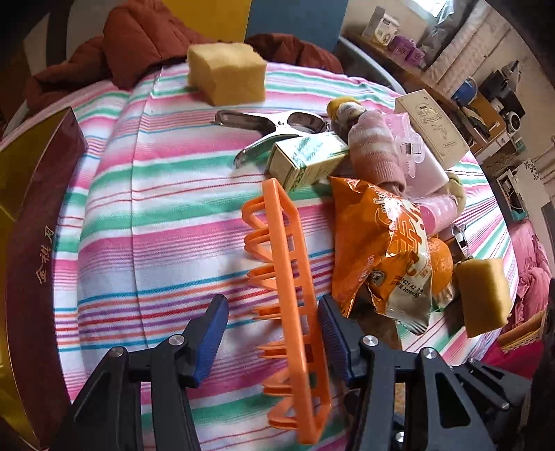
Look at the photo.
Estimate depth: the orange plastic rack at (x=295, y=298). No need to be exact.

9 cm

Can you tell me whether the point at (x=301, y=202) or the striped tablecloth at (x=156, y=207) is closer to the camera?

the striped tablecloth at (x=156, y=207)

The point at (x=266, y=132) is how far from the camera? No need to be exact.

19 cm

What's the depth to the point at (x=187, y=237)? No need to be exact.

13 cm

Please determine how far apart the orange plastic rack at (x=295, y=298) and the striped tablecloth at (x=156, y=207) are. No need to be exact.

11 cm

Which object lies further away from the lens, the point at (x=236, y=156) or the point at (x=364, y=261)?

the point at (x=236, y=156)

